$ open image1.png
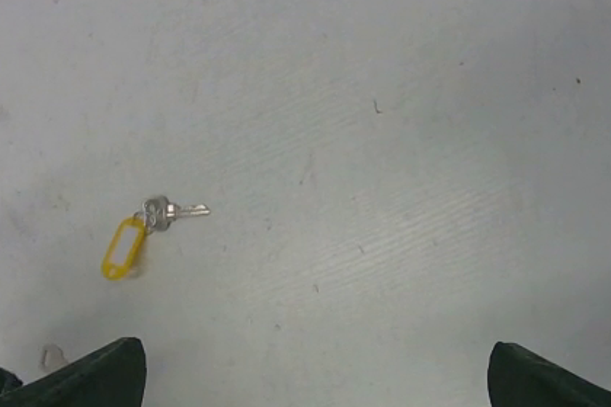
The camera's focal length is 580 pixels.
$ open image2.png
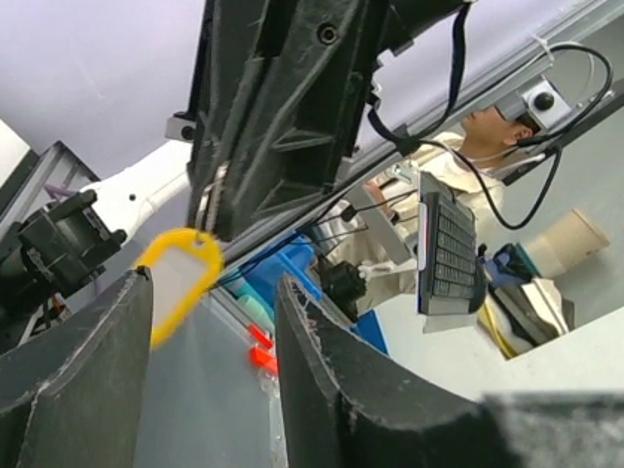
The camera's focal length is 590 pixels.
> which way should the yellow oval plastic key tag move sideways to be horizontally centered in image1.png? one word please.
right
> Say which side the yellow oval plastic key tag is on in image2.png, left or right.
left
